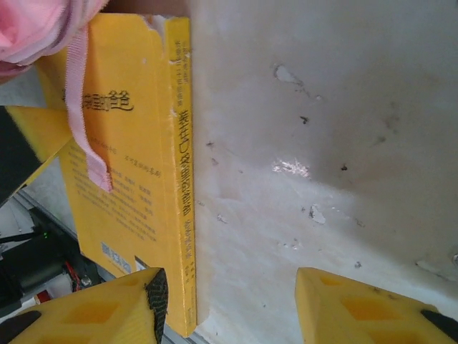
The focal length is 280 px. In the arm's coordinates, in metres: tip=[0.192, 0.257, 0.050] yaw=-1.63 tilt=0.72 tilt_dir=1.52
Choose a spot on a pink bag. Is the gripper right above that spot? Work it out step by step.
Pink bag: pixel (37, 28)
Going straight down, the gripper lands at: (292, 226)
Error right in the image ≈ -0.117 m
Error up in the image ≈ 0.077 m
Image right, in the arm's axes = (cos(yaw), sin(yaw)) = (cos(-1.63), sin(-1.63)) = (-0.059, -0.998)
Image up, in the arm's axes = (-sin(yaw), cos(yaw)) = (0.998, -0.059)
Move = error right * image right + error up * image up = -0.117 * (-0.059, -0.998) + 0.077 * (0.998, -0.059) = (0.084, 0.112) m
New position = tip + move = (0.192, 0.257) + (0.084, 0.112) = (0.276, 0.369) m
Distance to move = sqrt(0.084^2 + 0.112^2) = 0.140 m
Lined up (within 0.02 m)? 0.140 >= 0.02, so no
